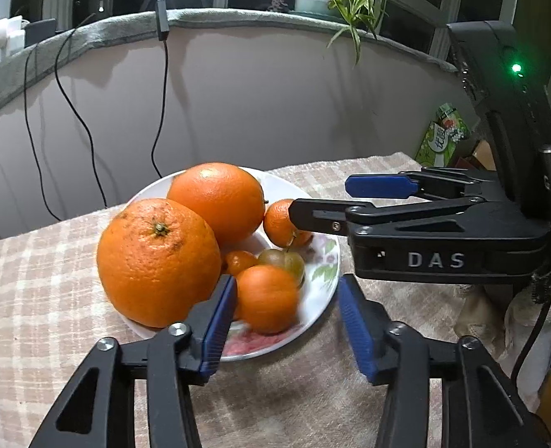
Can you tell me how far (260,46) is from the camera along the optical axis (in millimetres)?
337

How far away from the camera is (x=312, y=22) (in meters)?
0.329

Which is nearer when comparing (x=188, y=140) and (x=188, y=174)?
(x=188, y=174)

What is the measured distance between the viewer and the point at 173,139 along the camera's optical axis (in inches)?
15.54

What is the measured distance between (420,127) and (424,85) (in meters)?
0.144

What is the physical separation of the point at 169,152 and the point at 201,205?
30.2 centimetres

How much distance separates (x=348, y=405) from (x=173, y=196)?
185 millimetres

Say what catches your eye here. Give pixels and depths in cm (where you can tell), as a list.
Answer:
- floral white plate [326,271]: 17.3 cm
- green-yellow plum [279,261]
- green packet [442,134]: 61.2 cm
- grey-padded ledge [252,18]: 29.4 cm

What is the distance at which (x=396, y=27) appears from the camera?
43.09 inches

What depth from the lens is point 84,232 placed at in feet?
0.667

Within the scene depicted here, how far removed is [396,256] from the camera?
3.43 inches

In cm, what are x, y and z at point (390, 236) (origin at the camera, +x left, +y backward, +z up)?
(-4.2, -8.6, -0.5)

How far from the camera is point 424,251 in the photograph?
0.264 ft

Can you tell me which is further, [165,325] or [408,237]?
[165,325]

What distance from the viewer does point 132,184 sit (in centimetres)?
41.3

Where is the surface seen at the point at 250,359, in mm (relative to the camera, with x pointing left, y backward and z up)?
(18, -152, -90)

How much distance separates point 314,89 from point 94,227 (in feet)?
1.417

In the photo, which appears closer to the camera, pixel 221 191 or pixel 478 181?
pixel 478 181
